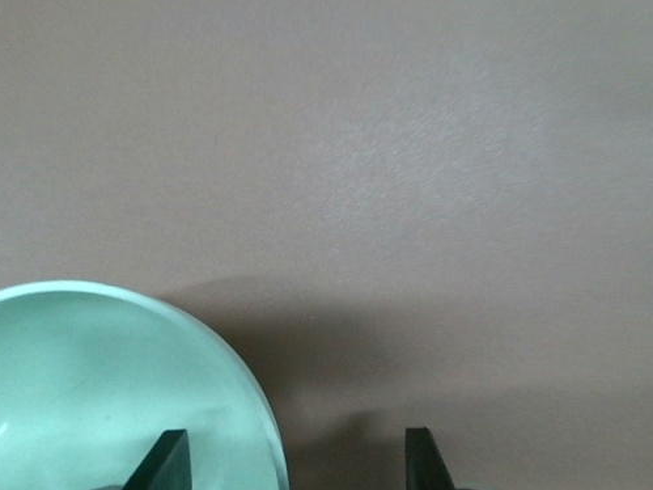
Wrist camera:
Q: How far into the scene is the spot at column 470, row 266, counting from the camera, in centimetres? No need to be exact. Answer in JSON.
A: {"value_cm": 20}
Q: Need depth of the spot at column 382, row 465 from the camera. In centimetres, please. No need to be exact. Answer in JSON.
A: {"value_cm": 20}
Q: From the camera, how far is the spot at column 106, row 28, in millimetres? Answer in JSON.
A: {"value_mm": 202}
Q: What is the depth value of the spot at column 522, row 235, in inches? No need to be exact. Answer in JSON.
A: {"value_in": 8}
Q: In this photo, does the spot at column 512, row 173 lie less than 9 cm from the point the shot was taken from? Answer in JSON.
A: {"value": false}
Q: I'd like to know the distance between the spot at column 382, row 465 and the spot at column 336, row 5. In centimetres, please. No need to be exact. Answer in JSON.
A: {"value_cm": 18}
